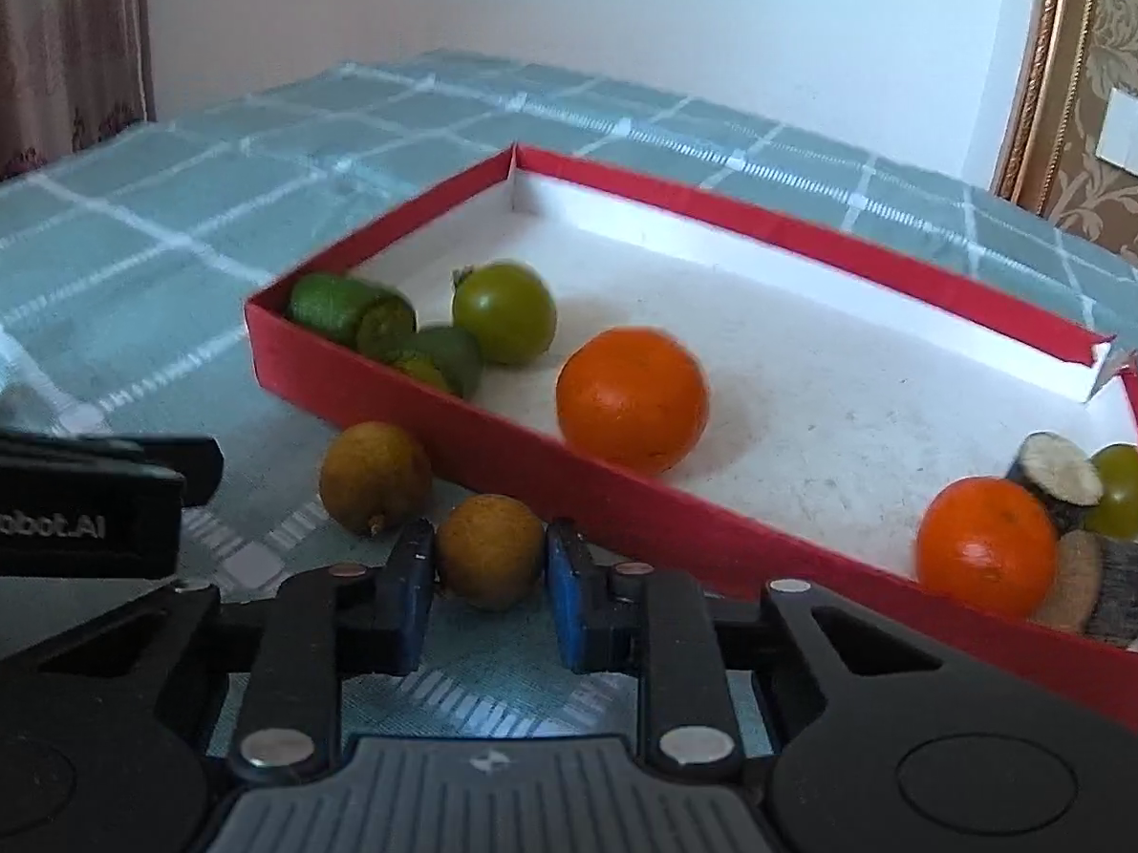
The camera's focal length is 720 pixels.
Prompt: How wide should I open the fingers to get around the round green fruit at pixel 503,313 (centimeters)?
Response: 3.5

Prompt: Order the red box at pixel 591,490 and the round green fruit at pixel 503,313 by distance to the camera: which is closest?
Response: red box

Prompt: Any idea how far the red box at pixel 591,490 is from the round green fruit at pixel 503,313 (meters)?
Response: 0.078

